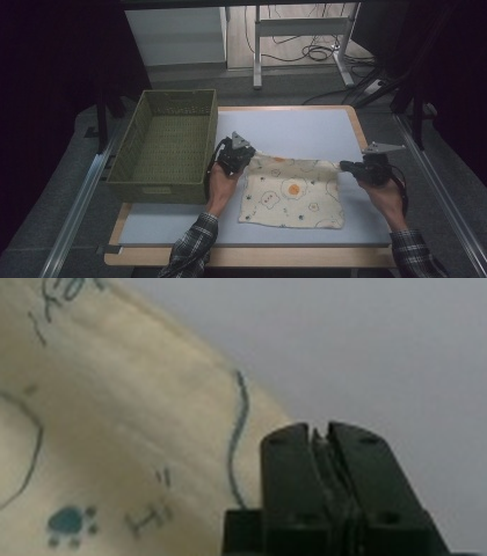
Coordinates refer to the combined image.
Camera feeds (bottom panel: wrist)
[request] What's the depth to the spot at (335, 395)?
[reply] Roughly 205 millimeters.
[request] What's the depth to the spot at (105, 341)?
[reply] Roughly 197 millimeters.
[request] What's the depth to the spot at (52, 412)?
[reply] Roughly 213 millimeters.
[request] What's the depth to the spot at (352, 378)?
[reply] Roughly 209 millimeters.
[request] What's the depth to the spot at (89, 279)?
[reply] Roughly 204 millimeters.
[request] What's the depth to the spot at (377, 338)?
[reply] Roughly 219 millimeters.
